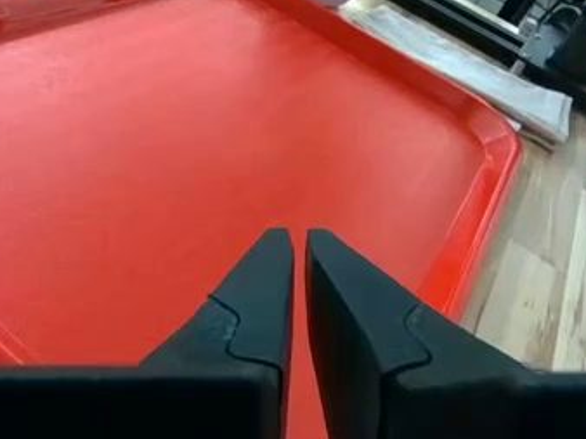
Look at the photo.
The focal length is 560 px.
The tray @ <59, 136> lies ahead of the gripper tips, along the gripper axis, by 21 cm.
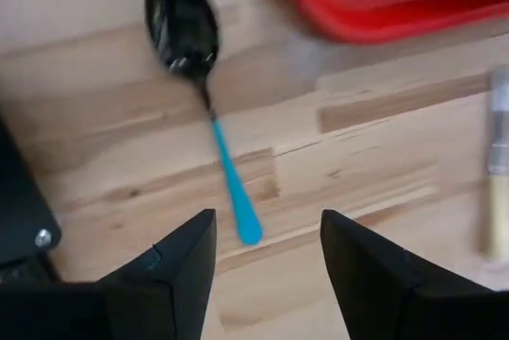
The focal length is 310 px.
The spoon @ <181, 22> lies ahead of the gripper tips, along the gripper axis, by 11 cm.
